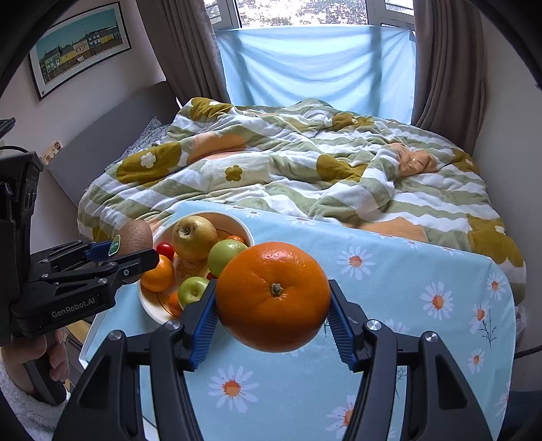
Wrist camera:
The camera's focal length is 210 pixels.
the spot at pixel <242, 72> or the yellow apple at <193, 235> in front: yellow apple at <193, 235>
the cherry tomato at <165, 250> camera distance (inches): 12
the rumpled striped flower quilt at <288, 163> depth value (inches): 28
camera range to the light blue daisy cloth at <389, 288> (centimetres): 25
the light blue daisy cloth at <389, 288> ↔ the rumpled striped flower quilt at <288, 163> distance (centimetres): 57
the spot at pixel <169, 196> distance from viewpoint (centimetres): 75
